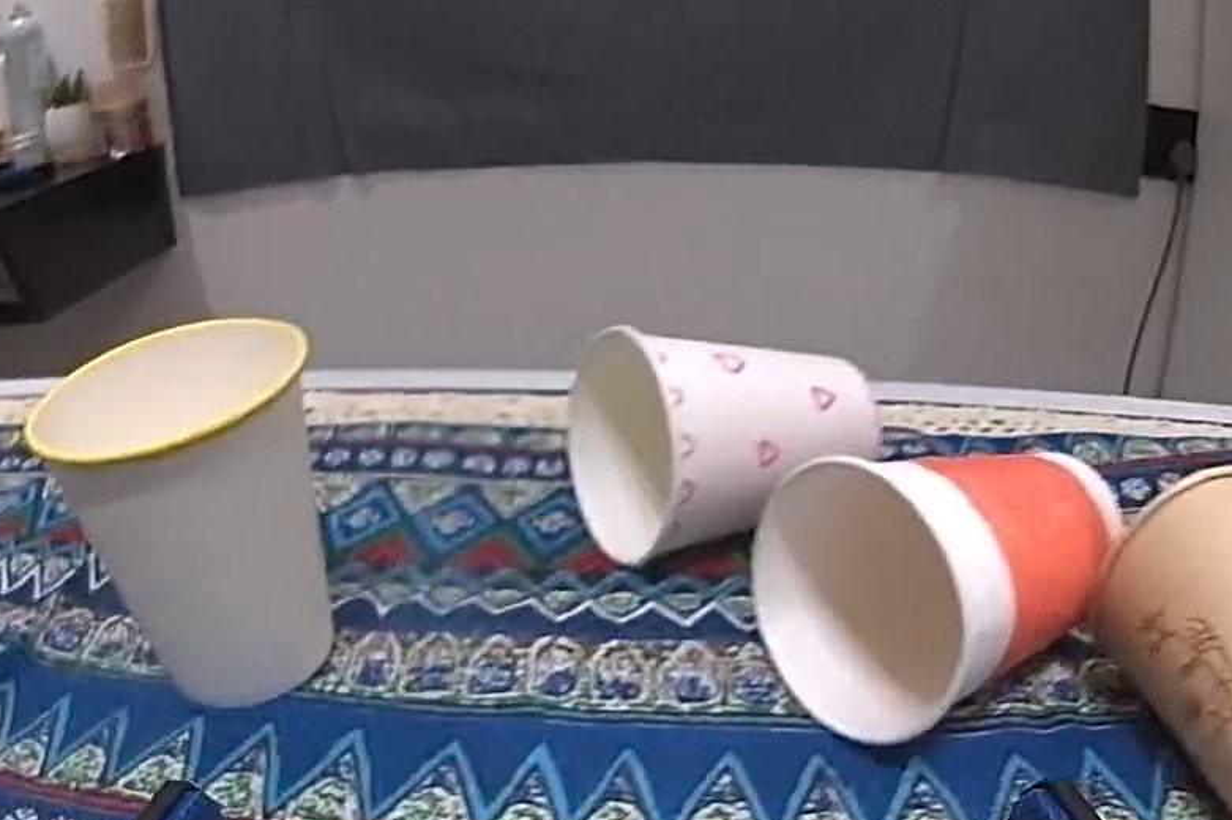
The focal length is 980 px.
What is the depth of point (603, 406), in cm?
33.3
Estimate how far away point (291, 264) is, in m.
1.116
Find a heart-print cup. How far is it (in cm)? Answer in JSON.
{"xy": [688, 432], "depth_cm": 28.1}
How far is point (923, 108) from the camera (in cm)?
94.4
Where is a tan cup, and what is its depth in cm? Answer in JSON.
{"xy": [1223, 617], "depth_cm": 19.7}
